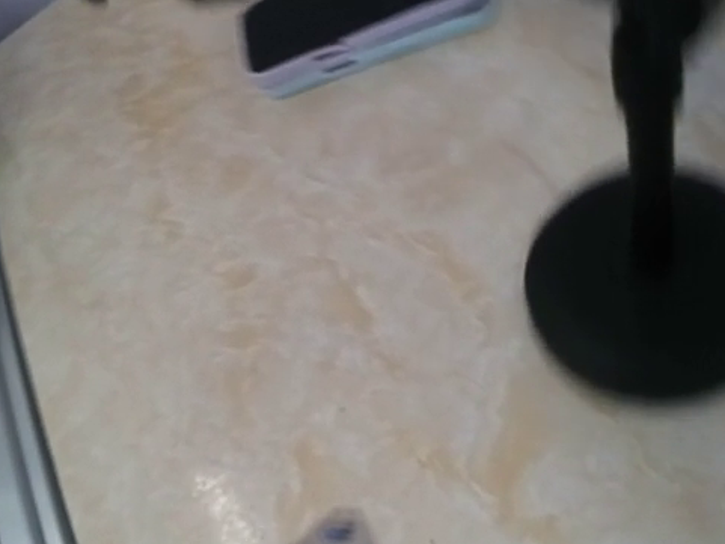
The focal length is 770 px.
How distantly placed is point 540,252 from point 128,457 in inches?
9.01

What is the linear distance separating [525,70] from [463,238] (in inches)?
4.31

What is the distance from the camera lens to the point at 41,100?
561 mm

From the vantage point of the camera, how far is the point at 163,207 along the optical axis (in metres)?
0.456

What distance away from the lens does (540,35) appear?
0.422m

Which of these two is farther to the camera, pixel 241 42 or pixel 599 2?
pixel 241 42

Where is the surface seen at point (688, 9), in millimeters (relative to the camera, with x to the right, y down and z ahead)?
(71, -57, 157)

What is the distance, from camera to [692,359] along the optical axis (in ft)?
0.974

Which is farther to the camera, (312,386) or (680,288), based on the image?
(312,386)

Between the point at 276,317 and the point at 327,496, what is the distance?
0.099m

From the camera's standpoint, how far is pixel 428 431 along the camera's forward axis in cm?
33.6

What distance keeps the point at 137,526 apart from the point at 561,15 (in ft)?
1.176

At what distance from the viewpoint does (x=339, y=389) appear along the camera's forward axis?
0.360 metres

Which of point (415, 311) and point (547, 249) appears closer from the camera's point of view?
point (547, 249)

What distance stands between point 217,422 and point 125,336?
3.37 inches

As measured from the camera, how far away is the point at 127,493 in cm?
37.0

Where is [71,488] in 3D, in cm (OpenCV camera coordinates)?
(-15.3, 11.5, 38.2)

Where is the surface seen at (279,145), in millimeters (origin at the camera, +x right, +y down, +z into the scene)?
(-49, -75, 448)

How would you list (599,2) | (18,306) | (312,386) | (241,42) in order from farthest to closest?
(241,42) > (18,306) > (599,2) > (312,386)

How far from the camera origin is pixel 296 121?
1.485 feet

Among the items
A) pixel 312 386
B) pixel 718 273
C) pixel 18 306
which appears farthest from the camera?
pixel 18 306

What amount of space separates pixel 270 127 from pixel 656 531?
1.011ft

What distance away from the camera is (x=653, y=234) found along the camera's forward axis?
0.293 metres
